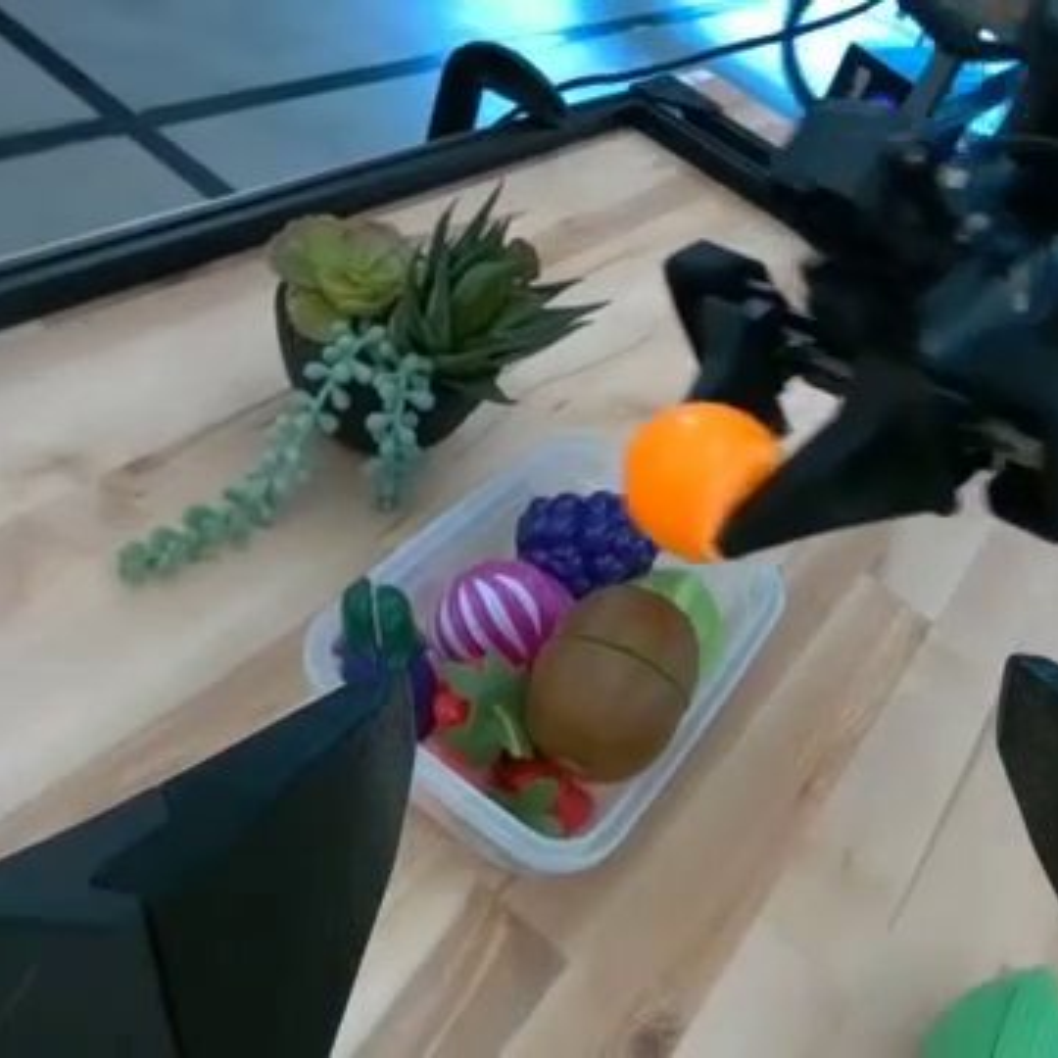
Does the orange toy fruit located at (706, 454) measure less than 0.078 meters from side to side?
yes
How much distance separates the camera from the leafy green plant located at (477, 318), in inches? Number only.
15.2
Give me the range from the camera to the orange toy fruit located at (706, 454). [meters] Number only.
0.301
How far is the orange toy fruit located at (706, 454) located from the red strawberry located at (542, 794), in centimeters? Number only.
12.1
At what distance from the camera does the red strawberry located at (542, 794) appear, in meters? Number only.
0.305
